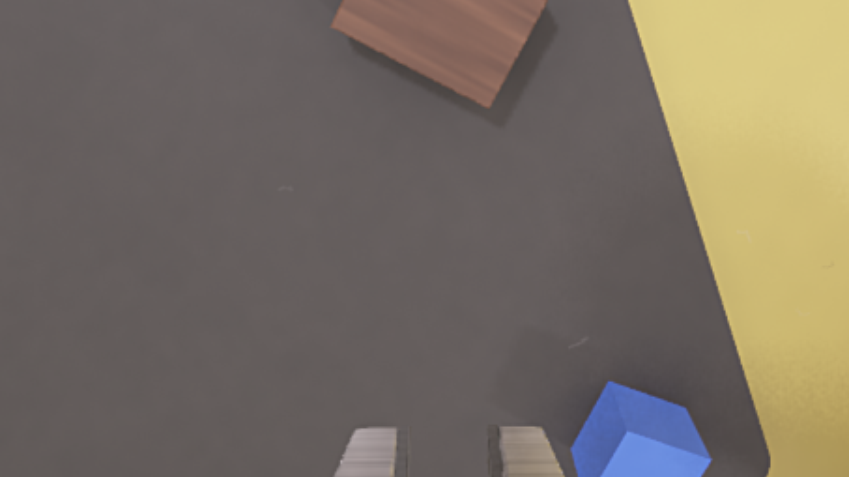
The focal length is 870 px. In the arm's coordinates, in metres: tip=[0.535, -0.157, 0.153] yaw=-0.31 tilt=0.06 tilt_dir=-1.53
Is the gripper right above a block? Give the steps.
Block: at (438, 8)
Going straight down, the gripper lands at: (437, 179)
Gap right in the image ≈ 0.000 m
Gap up in the image ≈ 0.046 m
Image right, in the arm's axes = (cos(yaw), sin(yaw)) = (cos(-0.31), sin(-0.31)) = (0.952, -0.305)
Image up, in the arm's axes = (-sin(yaw), cos(yaw)) = (0.305, 0.952)
Move = gap right * image right + gap up * image up = 0.000 * (0.952, -0.305) + 0.046 * (0.305, 0.952) = (0.014, 0.044) m
Goal = tip + move = (0.535, -0.157) + (0.014, 0.044) = (0.549, -0.113) m
Length of the move = sqrt(0.014^2 + 0.044^2) = 0.046 m
Lined up (within 0.02 m)? 0.046 >= 0.02, so no
